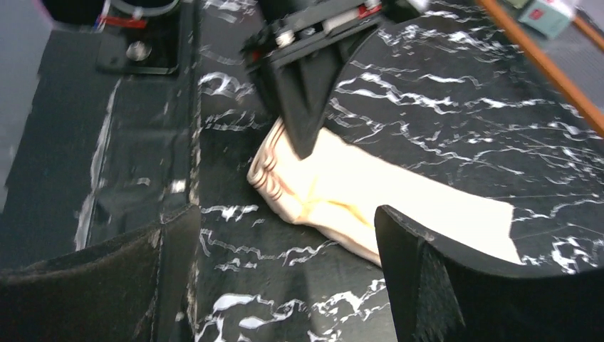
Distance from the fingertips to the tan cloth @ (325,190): 3.8 inches.
